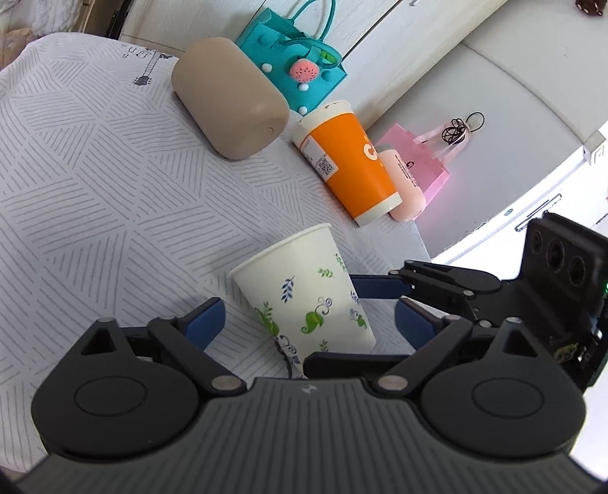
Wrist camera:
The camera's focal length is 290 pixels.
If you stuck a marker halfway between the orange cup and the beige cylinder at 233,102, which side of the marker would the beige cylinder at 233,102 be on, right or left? left
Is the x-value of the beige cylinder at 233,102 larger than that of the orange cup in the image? no
